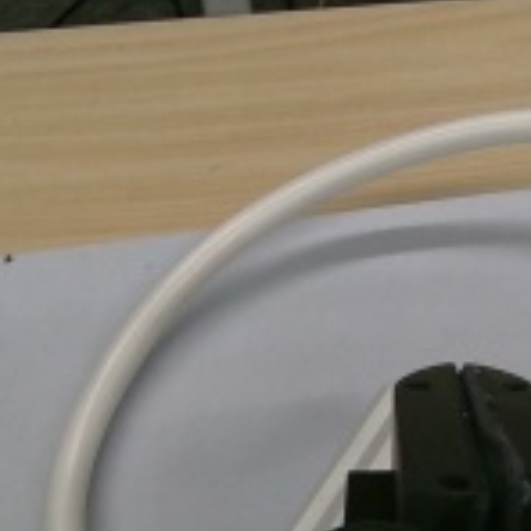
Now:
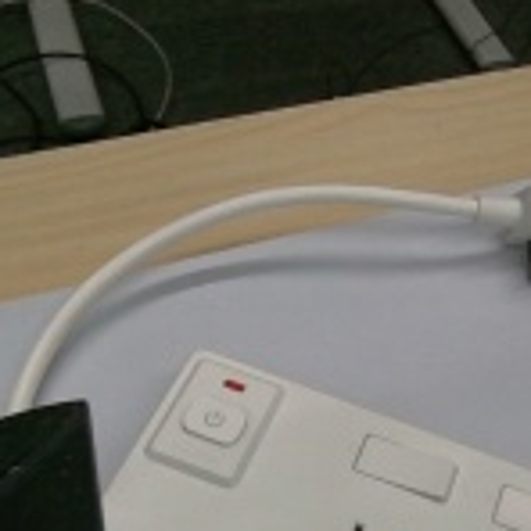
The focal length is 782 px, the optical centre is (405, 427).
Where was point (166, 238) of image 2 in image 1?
[355, 172]
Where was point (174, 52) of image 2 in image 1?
out of view
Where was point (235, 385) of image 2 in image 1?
hidden
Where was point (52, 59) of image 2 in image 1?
out of view
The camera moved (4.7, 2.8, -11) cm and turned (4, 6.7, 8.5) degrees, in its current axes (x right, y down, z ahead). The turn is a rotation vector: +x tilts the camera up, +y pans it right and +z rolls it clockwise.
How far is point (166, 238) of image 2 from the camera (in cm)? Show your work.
Match in image 1: (355, 172)
Lens distortion: small
Without the rotation = (355, 172) rotated by (-4, -6.7, -8.5) degrees = (231, 244)
Shift in x = 231 − 166 = 65 px
Pixels from centre = 231 − 405 = -174 px
Depth = (focal length × move right − pixels from centre × move ahead) / shift = (782 × 4.7 − (-174) × (-11)) / 65 = (3675.4 − 1914) / 65 = 1761.4 / 65 = 27.1 cm
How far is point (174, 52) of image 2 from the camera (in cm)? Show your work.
Match in image 1: out of view, so can't triangulate
Estimated depth ≈ 135.9 cm
